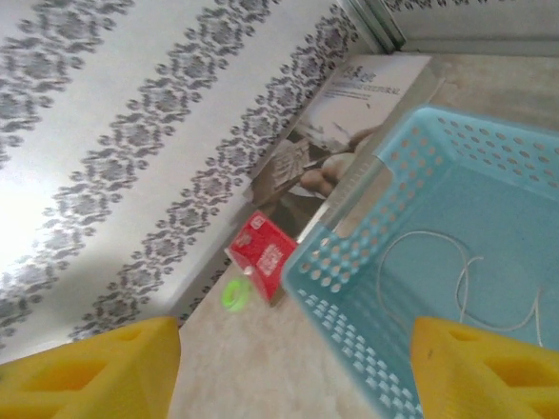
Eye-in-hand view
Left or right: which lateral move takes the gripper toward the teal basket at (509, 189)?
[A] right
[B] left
[A] right
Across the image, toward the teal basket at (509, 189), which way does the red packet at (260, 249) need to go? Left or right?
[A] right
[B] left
[A] right
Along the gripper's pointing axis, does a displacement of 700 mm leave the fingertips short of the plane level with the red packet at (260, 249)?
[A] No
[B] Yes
[A] No
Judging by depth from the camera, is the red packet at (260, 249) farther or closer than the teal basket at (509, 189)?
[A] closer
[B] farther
[B] farther
